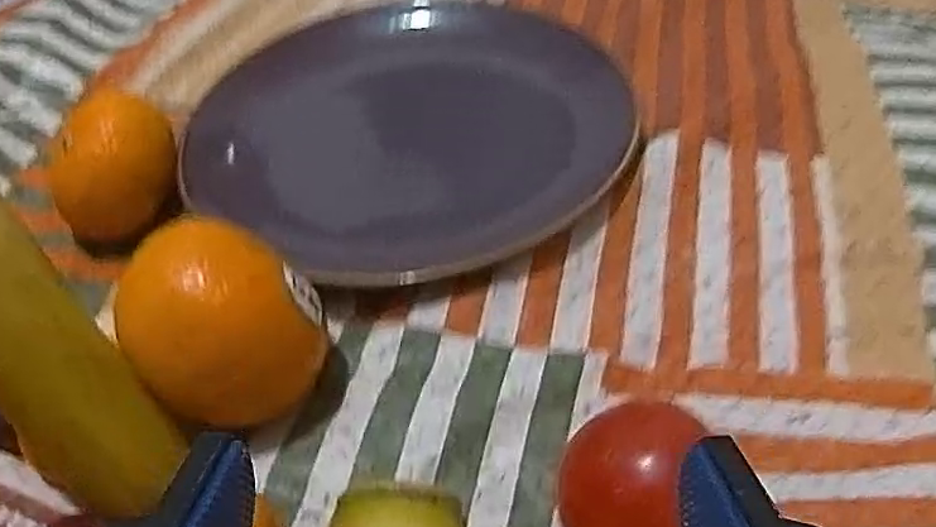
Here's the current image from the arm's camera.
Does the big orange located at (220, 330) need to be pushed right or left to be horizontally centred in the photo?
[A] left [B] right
B
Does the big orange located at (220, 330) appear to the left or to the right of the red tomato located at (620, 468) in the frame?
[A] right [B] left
B
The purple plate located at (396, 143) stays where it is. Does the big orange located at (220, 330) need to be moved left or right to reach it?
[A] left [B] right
B
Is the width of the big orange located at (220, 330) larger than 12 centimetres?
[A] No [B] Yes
A
